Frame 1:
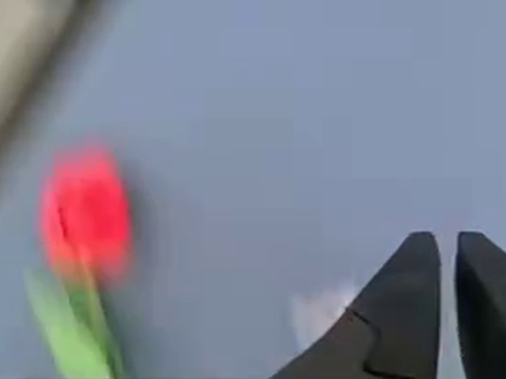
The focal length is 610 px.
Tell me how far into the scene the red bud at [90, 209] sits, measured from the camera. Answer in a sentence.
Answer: Measured from the camera, the red bud at [90, 209] is 29.4 centimeters away.
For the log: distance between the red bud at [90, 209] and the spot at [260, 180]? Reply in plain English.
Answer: Straight-line distance, the red bud at [90, 209] to the spot at [260, 180]: 7.7 centimeters.
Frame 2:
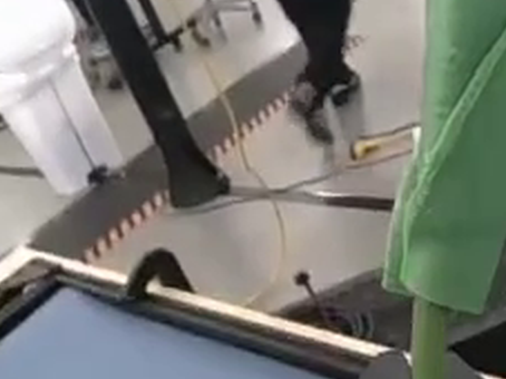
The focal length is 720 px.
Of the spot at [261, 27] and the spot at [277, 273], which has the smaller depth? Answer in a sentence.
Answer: Weighing the spot at [261, 27] against the spot at [277, 273] for camera distance, the nearer is the spot at [277, 273].
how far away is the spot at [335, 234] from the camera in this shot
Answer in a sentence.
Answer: Along the camera's viewing axis, the spot at [335, 234] is 236.4 centimeters out.
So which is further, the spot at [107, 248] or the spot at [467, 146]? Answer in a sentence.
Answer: For the spot at [107, 248] versus the spot at [467, 146], the deeper object is the spot at [107, 248].
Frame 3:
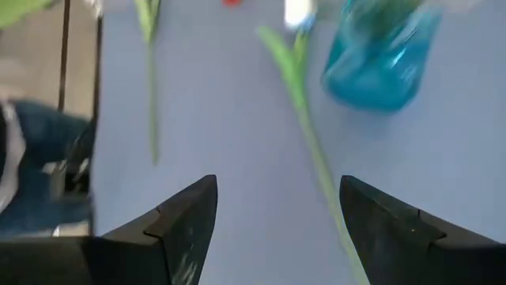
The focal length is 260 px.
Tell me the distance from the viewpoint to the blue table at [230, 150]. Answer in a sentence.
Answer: In camera coordinates, the blue table at [230, 150] has a depth of 32.5 centimeters.
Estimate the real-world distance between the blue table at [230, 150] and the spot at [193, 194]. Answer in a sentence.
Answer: The blue table at [230, 150] and the spot at [193, 194] sit about 24.3 centimeters from each other.
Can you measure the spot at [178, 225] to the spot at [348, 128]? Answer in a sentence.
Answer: The distance of the spot at [178, 225] from the spot at [348, 128] is about 23.9 centimeters.
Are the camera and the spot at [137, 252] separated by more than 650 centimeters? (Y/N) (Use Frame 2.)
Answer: N
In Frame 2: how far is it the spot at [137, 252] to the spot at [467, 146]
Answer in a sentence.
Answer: The Euclidean distance from the spot at [137, 252] to the spot at [467, 146] measures 275.1 centimeters.
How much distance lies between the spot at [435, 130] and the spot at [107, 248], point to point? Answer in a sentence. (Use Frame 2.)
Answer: Measured point to point, the spot at [435, 130] and the spot at [107, 248] are 289.5 centimeters apart.
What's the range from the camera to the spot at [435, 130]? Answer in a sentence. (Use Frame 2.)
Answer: The photo places the spot at [435, 130] at a depth of 8.6 centimeters.
